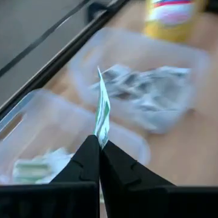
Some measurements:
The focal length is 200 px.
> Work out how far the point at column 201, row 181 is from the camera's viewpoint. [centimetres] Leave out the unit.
30
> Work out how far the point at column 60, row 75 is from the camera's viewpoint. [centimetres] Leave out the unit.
42
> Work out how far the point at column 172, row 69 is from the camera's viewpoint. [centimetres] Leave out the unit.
37
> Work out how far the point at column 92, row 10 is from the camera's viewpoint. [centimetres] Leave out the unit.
53
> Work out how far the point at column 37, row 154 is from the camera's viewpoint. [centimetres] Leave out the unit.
32
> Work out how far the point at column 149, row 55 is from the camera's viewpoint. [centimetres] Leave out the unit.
46
